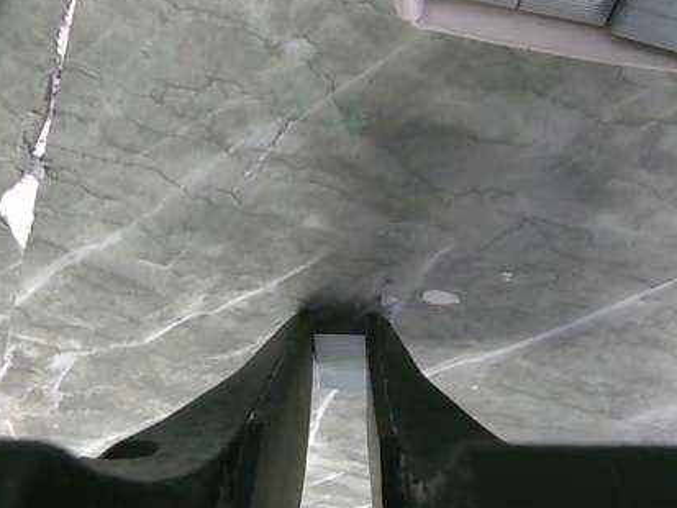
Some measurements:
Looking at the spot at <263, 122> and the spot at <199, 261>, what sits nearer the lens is the spot at <263, 122>.
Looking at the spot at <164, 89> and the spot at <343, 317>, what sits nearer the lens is the spot at <164, 89>.
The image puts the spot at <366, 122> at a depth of 108 millimetres.
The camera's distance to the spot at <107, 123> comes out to 112 millimetres.
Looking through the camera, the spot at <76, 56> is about 102 millimetres away.
